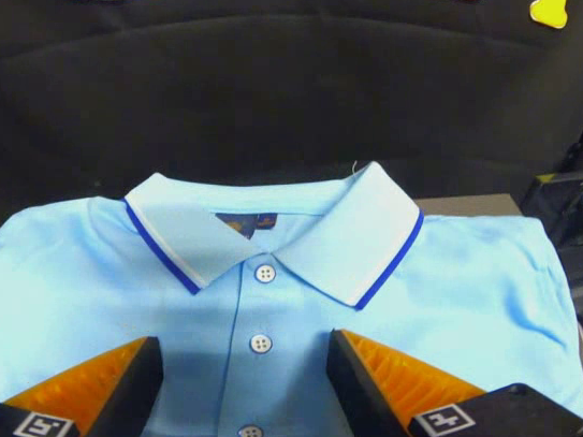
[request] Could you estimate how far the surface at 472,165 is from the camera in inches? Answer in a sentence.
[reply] Its depth is about 30.2 inches.
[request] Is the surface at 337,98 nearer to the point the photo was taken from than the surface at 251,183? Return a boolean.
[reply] True
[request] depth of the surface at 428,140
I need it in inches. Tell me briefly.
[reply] Roughly 27.0 inches from the viewpoint.
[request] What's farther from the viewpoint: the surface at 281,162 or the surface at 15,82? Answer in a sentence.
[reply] The surface at 281,162 lies farther out.
